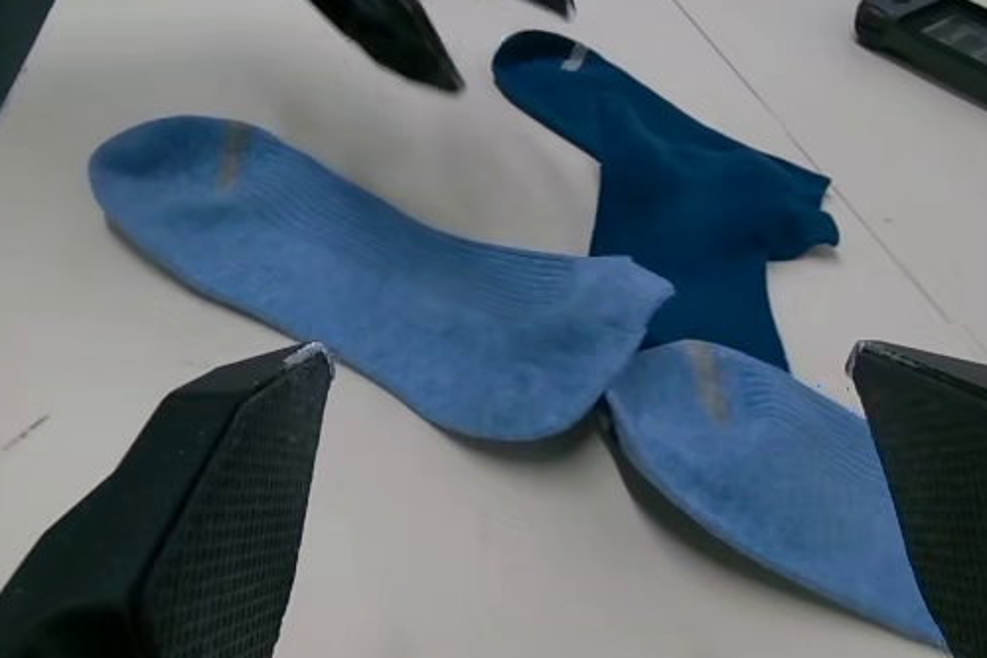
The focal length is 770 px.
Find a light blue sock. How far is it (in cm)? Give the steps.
Location: (500, 340)
Endpoints: (94, 187), (619, 372)
Size in pixels = √((619 - 94)² + (372 - 187)²) = 557 px
True size ≈ 20.9 cm
Depth = focal length × true size / size in pixels = 770 × 20.9 / 557 = 28.9 cm
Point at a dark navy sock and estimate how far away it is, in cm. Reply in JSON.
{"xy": [697, 204], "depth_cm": 34.4}
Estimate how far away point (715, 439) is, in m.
0.244
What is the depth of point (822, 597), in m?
0.227
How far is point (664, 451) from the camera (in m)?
0.236
